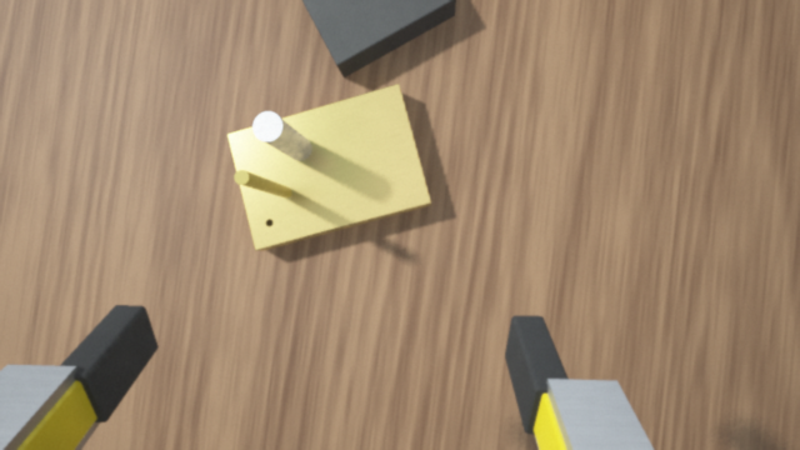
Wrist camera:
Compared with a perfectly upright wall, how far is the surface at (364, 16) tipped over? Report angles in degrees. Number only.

90

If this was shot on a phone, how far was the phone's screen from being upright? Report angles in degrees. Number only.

84

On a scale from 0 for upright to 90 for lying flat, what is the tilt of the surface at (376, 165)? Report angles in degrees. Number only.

90

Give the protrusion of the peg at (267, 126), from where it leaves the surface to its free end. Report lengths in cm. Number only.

4

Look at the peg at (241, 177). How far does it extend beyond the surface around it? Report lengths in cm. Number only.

5

